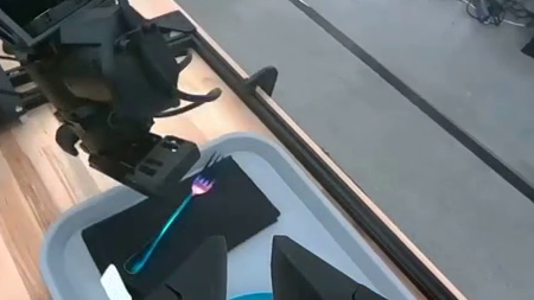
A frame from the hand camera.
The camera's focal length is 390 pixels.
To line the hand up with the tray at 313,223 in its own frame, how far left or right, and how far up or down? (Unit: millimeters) Right by 129 millimeters / down by 181 millimeters.
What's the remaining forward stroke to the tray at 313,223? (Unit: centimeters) About 38.1 centimeters.
